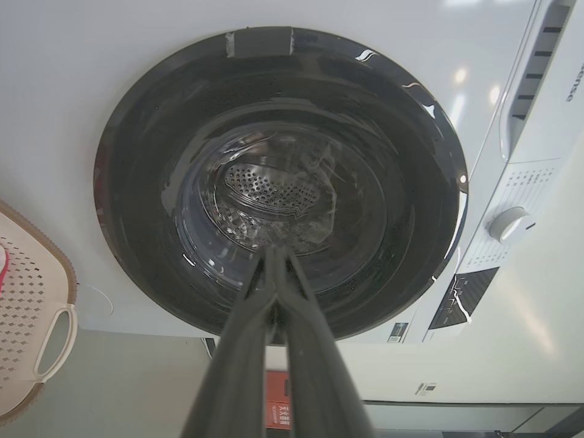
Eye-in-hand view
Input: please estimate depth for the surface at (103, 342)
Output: About 731 millimetres.
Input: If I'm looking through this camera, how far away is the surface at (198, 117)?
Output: About 313 millimetres.
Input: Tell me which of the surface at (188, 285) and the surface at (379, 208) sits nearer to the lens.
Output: The surface at (379, 208).
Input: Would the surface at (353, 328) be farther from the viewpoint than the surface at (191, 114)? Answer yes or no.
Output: Yes.
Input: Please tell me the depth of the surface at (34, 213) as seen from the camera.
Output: About 427 millimetres.
